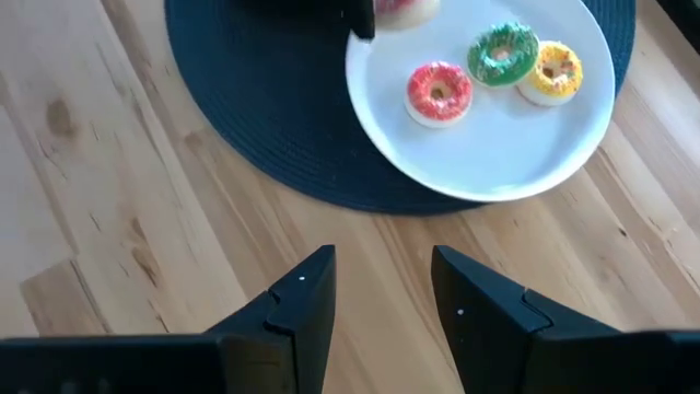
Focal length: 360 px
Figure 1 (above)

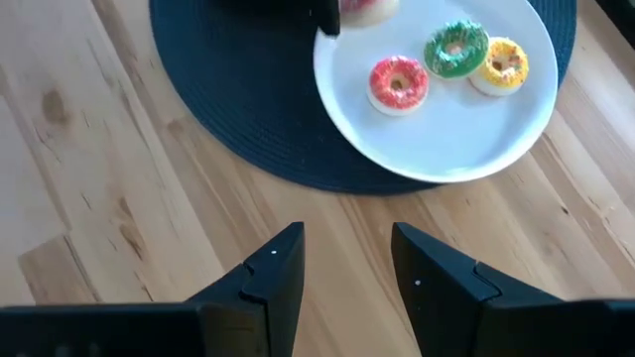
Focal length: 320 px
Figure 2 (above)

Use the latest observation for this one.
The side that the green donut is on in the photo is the right.
